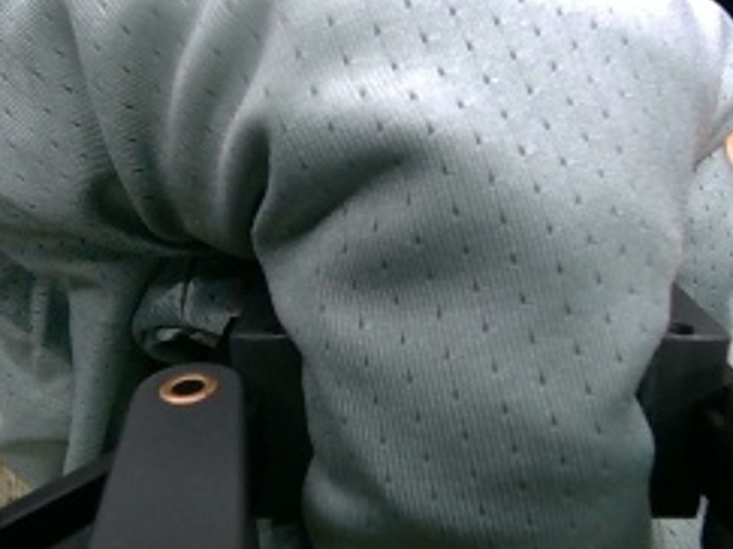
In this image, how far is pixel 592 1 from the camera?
64 millimetres

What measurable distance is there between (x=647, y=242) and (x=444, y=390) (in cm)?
2.6

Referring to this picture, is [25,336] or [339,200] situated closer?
[339,200]

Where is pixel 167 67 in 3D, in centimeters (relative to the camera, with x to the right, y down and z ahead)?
(-2.2, -2.3, 7.2)

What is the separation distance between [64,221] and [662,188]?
0.07m

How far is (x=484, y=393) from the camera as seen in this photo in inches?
2.62

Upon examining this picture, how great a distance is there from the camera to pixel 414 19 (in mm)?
63

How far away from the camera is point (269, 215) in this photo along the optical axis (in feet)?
0.23

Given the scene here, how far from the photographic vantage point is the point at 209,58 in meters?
0.07

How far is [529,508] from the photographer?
0.07 m

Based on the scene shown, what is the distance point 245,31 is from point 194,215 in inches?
0.93

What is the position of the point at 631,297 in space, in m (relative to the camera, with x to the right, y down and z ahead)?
(0.027, 0.002, 0.066)

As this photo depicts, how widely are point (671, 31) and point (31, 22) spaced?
0.233 feet

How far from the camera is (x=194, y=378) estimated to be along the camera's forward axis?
7.7 cm

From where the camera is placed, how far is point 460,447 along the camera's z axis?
68 millimetres

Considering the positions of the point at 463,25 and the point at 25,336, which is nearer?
the point at 463,25

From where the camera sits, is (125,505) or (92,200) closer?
(125,505)

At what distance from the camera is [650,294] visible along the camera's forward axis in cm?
6.8

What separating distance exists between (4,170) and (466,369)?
0.201 feet

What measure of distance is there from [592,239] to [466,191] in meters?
0.01

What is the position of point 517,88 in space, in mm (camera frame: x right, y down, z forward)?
(15, -18, 63)
